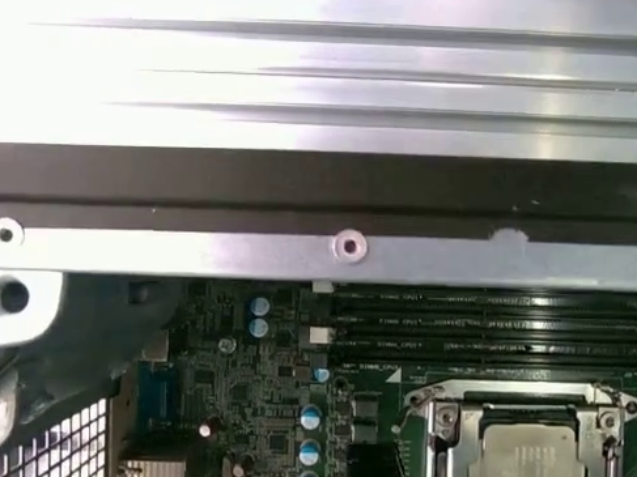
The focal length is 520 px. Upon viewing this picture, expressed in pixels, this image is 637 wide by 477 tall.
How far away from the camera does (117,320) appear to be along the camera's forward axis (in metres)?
0.132

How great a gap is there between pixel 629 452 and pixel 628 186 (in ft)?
0.644

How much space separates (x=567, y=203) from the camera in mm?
72

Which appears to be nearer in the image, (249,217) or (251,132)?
(249,217)

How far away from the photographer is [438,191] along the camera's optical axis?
7.3 centimetres

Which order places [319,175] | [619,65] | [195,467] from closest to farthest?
1. [319,175]
2. [195,467]
3. [619,65]

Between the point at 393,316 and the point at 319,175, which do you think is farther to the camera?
the point at 393,316

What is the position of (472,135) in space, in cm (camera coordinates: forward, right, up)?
(24.9, 7.4, 5.0)

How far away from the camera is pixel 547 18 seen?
24.5 centimetres

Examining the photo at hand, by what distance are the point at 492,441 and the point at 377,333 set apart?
0.065m

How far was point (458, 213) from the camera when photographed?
74 millimetres

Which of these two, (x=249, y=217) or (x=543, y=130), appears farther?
(x=543, y=130)

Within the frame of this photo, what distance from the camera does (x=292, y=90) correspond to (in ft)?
0.823

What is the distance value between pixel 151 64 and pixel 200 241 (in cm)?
20.5

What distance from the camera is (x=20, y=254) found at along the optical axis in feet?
0.252

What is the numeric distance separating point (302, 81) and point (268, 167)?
0.187m

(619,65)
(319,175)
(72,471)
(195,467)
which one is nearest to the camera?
(319,175)

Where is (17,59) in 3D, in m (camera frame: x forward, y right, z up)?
(0.255, -0.144, 0.086)

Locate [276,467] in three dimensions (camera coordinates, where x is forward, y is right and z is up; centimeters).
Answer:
(21.9, -1.8, -9.8)

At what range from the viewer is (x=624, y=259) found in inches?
2.86

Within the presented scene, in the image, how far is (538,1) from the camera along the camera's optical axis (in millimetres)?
246

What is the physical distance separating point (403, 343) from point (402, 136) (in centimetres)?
9.9

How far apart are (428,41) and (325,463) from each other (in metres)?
0.198
